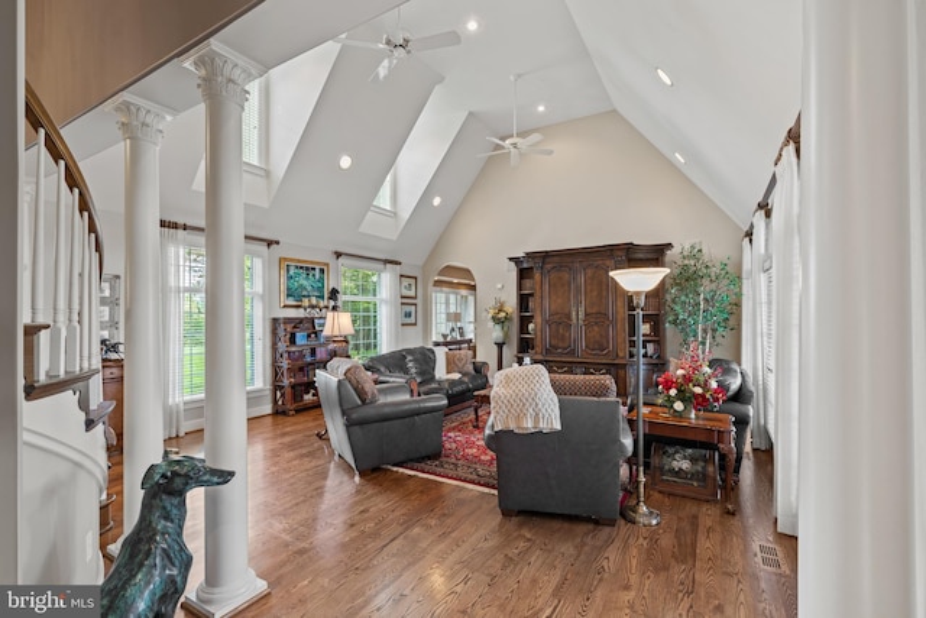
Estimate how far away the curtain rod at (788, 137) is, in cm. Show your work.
Opposite edges: (800, 110), (775, 164)
True size: about 35.9 cm
Apparent size = sqrt((800 - 775)^2 + (164 - 110)^2) = 60 px
Focal length: about 430 px
Distance from the camera = focal length * true size / apparent size = 430 * 35.9 / 60 = 257.3 cm
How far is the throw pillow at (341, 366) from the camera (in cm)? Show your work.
Opposite edges: (325, 365), (360, 365)
True size: about 35.6 cm
Apparent size = 360 - 325 = 35 px
Distance from the camera = focal length * true size / apparent size = 430 * 35.6 / 35 = 437.4 cm
